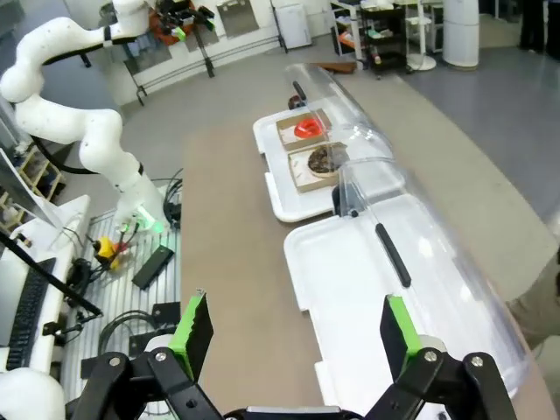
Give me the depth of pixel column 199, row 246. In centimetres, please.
72
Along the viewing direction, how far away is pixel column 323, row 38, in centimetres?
394
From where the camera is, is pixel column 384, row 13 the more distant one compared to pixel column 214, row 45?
no
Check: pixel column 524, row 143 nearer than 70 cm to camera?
no
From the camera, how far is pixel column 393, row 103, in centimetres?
228
